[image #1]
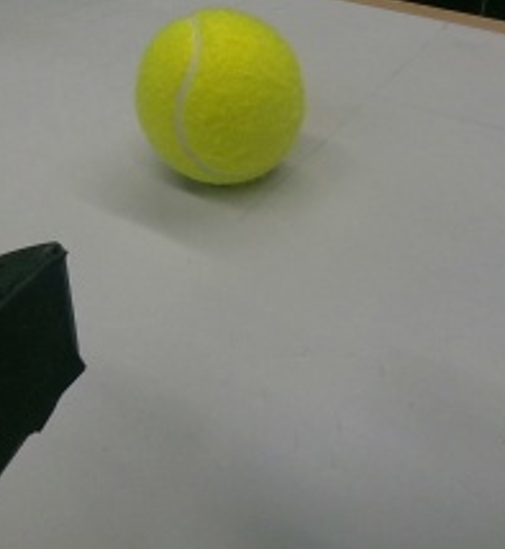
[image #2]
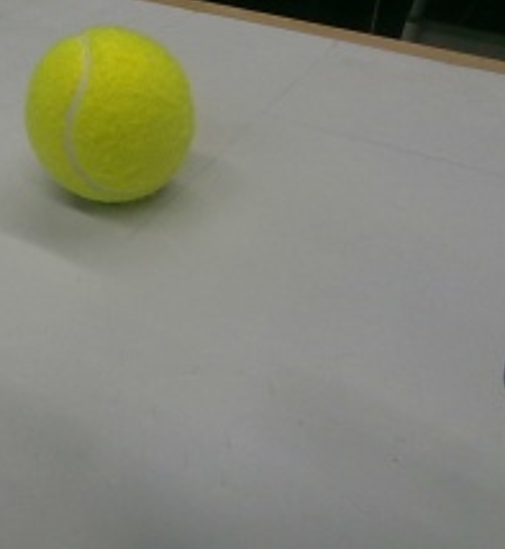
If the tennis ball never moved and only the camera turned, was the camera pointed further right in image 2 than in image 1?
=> yes
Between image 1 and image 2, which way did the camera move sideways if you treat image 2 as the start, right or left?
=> left
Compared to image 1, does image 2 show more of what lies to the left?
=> no
